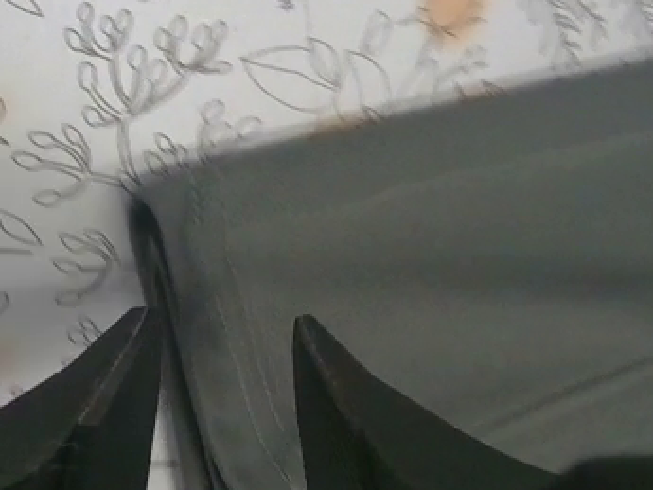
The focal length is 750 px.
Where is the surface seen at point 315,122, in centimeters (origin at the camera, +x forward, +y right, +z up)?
(17.9, -0.3, 2.9)

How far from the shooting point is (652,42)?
23.1 centimetres

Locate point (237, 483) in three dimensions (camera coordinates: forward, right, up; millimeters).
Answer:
(191, -23, -62)

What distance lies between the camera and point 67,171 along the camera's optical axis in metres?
0.15

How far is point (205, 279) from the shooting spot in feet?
0.57

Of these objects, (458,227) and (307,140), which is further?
(458,227)

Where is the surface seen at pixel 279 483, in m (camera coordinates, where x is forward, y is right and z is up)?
(0.199, -0.013, -0.064)

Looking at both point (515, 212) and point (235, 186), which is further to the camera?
point (515, 212)

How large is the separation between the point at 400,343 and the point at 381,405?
113 millimetres

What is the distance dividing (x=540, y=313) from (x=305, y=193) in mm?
91

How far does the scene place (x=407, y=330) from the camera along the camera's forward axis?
0.21 meters

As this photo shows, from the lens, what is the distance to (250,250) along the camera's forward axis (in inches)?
7.02

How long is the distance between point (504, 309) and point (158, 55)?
126 mm

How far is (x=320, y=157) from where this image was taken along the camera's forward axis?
7.15 inches

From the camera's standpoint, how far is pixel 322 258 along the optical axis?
7.44 inches

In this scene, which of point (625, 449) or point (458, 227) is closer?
point (458, 227)

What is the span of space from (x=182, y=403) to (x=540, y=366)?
0.12 m

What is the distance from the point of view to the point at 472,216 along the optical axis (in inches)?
8.26

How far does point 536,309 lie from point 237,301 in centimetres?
9.8

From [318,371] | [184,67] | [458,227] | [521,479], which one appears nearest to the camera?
[521,479]

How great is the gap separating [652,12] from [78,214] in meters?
0.17

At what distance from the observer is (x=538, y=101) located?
0.21 m

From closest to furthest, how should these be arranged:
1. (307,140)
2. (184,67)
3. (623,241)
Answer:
(184,67) < (307,140) < (623,241)
